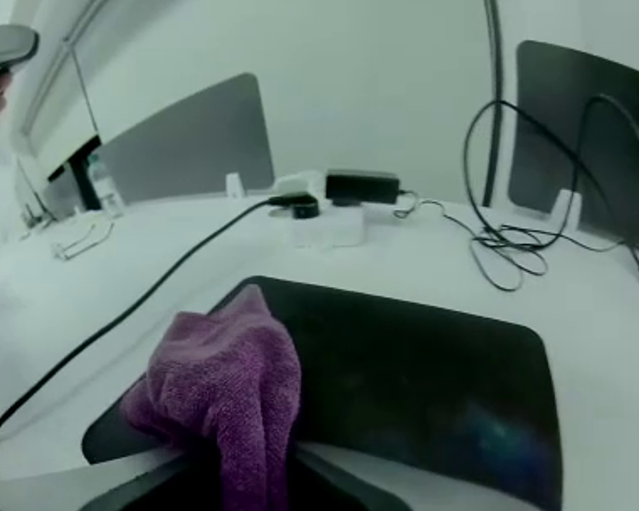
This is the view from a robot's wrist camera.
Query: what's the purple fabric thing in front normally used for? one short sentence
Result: It's normally used for wiping or drying surfaces.
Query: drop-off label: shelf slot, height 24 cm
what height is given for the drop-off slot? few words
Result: 24 cm
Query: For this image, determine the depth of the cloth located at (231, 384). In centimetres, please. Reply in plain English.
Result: The camera is separated from the cloth located at (231, 384) by 8.7 cm.
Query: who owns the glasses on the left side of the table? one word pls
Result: Unknown
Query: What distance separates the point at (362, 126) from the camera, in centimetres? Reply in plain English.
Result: Looking through the camera, the point at (362, 126) is about 67.5 cm away.
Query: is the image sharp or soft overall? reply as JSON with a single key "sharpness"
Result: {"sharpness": "soft"}
